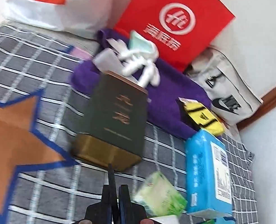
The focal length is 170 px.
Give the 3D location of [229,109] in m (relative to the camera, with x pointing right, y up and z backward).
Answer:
(0.321, 0.022, -0.545)

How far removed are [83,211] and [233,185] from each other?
399mm

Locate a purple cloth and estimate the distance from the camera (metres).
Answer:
[173, 97], 0.430 metres

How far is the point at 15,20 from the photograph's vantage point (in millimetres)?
285

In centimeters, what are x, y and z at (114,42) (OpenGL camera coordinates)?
(-5.2, 16.9, -39.3)

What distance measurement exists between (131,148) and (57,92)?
0.14 m

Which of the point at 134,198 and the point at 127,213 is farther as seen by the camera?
the point at 134,198

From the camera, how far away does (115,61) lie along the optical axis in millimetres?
337

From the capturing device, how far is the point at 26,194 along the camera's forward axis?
138mm

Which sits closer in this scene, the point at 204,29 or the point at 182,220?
the point at 182,220

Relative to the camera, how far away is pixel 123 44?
403 mm

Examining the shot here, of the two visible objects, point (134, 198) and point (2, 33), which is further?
point (2, 33)

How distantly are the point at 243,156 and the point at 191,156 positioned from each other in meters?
0.39

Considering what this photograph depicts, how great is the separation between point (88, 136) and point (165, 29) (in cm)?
34.9

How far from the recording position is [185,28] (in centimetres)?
38.9

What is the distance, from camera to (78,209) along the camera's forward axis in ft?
0.54

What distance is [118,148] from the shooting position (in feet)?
0.58

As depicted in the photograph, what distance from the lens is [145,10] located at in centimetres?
36.3
